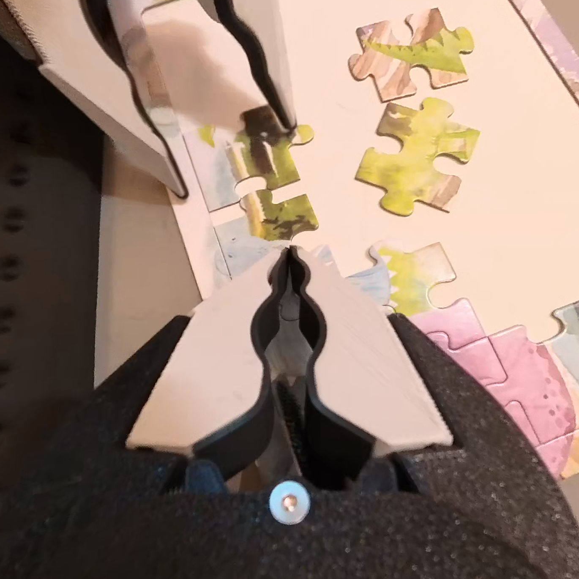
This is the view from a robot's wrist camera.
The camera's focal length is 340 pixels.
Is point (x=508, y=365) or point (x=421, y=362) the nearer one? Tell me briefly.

Looks like point (x=421, y=362).

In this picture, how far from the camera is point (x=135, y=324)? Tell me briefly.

Somewhere near 154 mm.

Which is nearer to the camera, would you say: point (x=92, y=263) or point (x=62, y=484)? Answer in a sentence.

Point (x=62, y=484) is closer to the camera.

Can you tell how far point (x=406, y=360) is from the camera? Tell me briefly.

Estimated at 81 mm.

